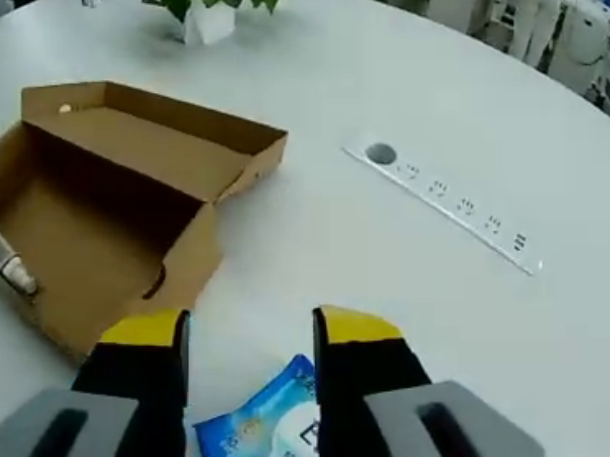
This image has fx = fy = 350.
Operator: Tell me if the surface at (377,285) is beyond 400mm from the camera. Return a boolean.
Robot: false
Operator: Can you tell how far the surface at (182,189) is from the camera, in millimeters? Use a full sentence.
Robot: The surface at (182,189) appears at a camera distance of 263mm.
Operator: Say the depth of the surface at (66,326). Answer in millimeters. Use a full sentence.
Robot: From where the picture was taken, the surface at (66,326) is about 256mm away.
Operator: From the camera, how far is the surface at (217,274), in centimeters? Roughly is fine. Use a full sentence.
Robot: From the viewpoint of this photo, the surface at (217,274) is 32cm away.
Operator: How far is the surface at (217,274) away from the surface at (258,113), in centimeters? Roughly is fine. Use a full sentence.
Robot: The Euclidean distance from the surface at (217,274) to the surface at (258,113) measures 26cm.
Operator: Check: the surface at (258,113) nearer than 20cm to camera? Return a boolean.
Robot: false
